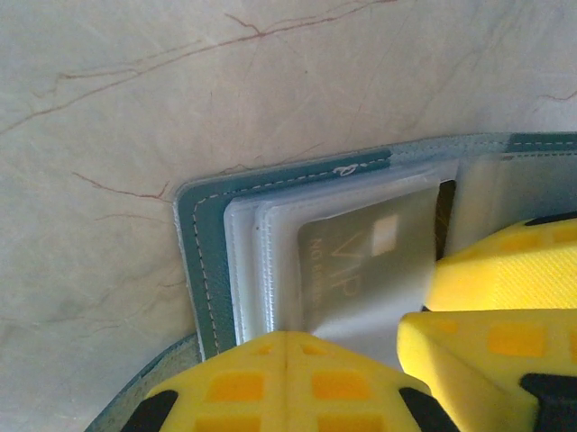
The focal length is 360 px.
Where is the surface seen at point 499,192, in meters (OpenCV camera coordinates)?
(0.069, -0.008, 0.111)

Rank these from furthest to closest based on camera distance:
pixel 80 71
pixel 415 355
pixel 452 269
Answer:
pixel 452 269 > pixel 415 355 > pixel 80 71

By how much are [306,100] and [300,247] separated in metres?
0.034

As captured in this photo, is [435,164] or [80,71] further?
[435,164]

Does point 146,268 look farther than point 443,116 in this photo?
No

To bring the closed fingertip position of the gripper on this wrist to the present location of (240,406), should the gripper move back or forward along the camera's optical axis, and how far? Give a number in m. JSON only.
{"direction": "back", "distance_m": 0.034}

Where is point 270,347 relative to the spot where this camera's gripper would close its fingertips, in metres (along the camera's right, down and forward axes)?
(-0.004, -0.006, -0.013)

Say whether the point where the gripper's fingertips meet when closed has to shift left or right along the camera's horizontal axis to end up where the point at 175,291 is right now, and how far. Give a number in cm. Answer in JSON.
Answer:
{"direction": "left", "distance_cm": 2.7}

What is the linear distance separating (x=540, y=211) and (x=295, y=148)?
93 mm

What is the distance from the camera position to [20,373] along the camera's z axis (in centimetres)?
7.6

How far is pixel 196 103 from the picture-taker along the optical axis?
71mm

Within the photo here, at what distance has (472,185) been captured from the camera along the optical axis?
0.107 metres

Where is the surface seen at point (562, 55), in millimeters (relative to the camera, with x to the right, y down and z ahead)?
(93, -54, 117)

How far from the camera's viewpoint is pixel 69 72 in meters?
0.060

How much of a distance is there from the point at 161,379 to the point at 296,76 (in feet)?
0.258

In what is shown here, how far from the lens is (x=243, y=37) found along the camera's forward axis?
0.232 feet

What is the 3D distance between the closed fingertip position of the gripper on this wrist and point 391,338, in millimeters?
40

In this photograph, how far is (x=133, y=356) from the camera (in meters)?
0.086

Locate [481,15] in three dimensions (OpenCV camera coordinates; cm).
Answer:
(5.4, -5.5, 9.6)

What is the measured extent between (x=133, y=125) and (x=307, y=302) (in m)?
0.058

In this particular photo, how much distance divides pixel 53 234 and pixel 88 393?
0.043 m

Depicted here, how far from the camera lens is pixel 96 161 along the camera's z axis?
0.220 ft

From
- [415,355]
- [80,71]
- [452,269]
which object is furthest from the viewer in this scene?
[452,269]

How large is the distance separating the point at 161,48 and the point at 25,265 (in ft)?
0.162

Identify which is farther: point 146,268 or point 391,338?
point 391,338

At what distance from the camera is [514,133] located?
109mm

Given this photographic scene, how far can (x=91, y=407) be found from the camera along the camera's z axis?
0.283 feet
